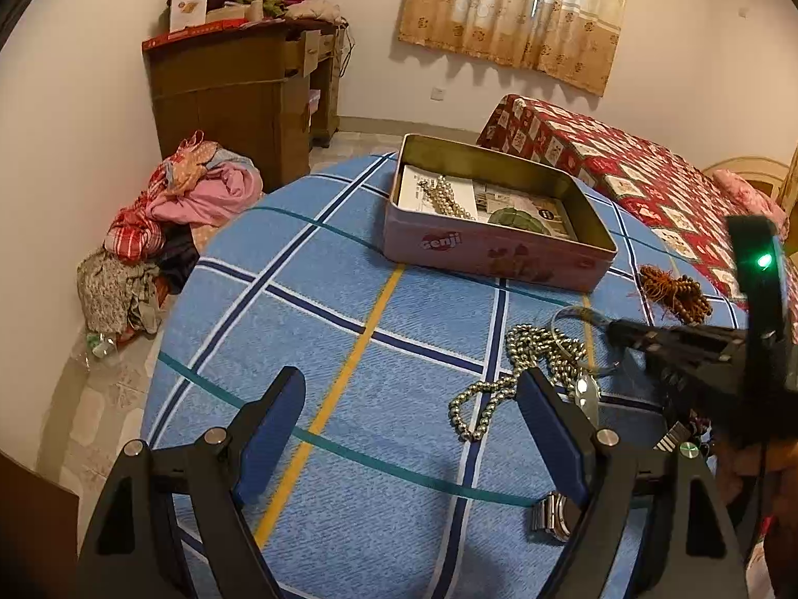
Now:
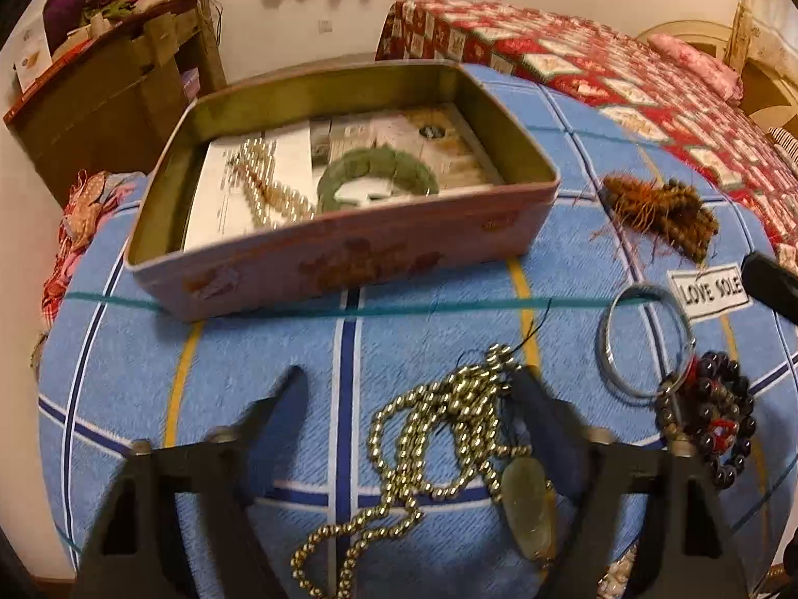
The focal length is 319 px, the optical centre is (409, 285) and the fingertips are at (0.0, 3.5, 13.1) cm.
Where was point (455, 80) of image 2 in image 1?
[567, 185]
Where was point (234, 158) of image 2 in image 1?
[423, 182]
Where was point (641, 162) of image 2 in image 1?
[669, 264]
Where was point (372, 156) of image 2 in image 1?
[517, 215]
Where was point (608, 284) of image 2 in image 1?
[634, 321]
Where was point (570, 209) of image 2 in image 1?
[618, 278]
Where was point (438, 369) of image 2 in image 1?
[545, 326]
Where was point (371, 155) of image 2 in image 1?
[517, 214]
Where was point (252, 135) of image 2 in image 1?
[432, 173]
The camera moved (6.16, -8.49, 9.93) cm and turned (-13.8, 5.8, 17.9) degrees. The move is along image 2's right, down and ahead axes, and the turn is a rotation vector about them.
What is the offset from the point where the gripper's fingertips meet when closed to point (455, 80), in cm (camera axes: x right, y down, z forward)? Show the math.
In image 1: (567, 185)
Lens distortion: too large to triangulate
Estimated depth ≈ 19.6 cm
Right of the camera ≈ 3.4 cm
Down from the camera ≈ -14.9 cm
Offset = (right, down, depth) − fingertips = (3.4, -14.9, 19.6) − (0.0, 3.5, 13.1) = (3.4, -18.4, 6.5) cm
If I closed now, would that point be between the fingertips? no
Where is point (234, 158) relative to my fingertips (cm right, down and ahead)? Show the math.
In image 1: (423, 182)
Lens distortion: too large to triangulate
Estimated depth ≈ 18.5 cm
Right of the camera ≈ -12.2 cm
Down from the camera ≈ -8.9 cm
Offset = (right, down, depth) − fingertips = (-12.2, -8.9, 18.5) − (0.0, 3.5, 13.1) = (-12.2, -12.4, 5.4) cm
If I closed now, would that point be between the fingertips? no
